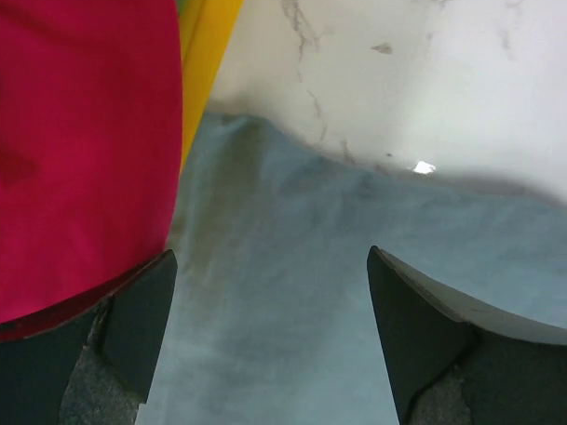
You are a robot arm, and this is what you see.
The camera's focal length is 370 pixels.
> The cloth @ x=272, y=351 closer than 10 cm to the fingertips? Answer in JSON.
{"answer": false}
